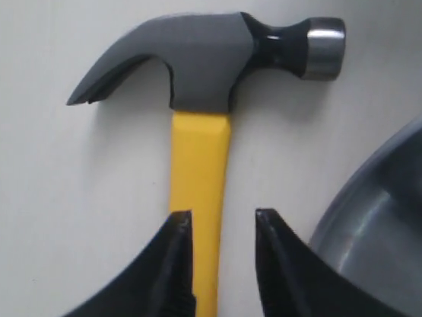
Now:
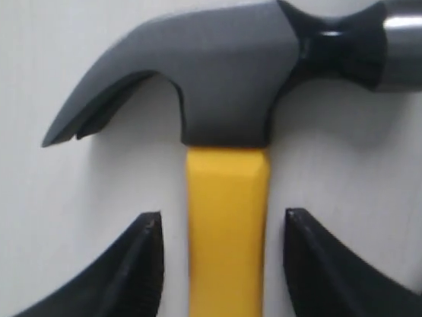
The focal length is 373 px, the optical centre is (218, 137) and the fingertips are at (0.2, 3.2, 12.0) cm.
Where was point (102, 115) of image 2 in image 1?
[109, 86]
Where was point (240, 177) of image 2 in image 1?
[210, 134]
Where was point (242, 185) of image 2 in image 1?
[210, 140]
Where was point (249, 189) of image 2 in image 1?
[216, 143]
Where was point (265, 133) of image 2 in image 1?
[229, 104]
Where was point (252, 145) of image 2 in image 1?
[220, 111]
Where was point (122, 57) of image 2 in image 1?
[132, 42]
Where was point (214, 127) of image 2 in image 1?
[194, 97]
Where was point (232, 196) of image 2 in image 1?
[202, 146]
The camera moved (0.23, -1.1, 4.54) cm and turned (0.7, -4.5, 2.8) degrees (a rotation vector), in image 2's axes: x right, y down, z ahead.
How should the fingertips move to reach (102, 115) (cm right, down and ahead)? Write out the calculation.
In image 1: (109, 86)
Lens distortion: small
With the camera's turn undone = (109, 86) rotated by (-0.7, 4.5, -2.8) degrees = (138, 96)
Parallax in x = 138 - 102 = 36 px
Pixels from centre = 138 - 218 = -80 px
Depth = (focal length * move right - pixels from centre * move ahead) / parallax = (373 * 0.23 - (-80) * 4.54) / 36 = (85.79 - (-363.2)) / 36 = 448.99 / 36 = 12.5 cm
Right of the camera = (x - centre x) * depth / focal length = (102 - 218) * 12.5 / 373 = -3.9 cm
Down from the camera = (y - centre y) * depth / focal length = (115 - 137) * 12.5 / 373 = -0.7 cm
Offset = (right, down, depth) - fingertips = (-3.9, -0.7, 12.5) - (0.2, 3.2, 12.0) = (-4.1, -3.9, 0.5) cm
Between the fingers? no
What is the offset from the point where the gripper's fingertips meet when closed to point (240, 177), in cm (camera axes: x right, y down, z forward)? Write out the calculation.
In image 1: (210, 134)
Lens distortion: small
With the camera's turn undone = (210, 134) rotated by (-0.7, 4.5, -2.8) degrees = (239, 138)
Parallax in y = 138 - 177 = -39 px
Pixels from centre = 138 - 137 = 1 px
Depth = (focal length * move down - pixels from centre * move ahead) / parallax = (373 * (-1.1) - 1 * 4.54) / (-39) = (-410.3 - 4.54) / (-39) = -414.84 / (-39) = 10.6 cm
Right of the camera = (x - centre x) * depth / focal length = (240 - 218) * 10.6 / 373 = 0.6 cm
Down from the camera = (y - centre y) * depth / focal length = (177 - 137) * 10.6 / 373 = 1.1 cm
Offset = (right, down, depth) - fingertips = (0.6, 1.1, 10.6) - (0.2, 3.2, 12.0) = (0.4, -2.1, -1.4) cm
Between the fingers? no
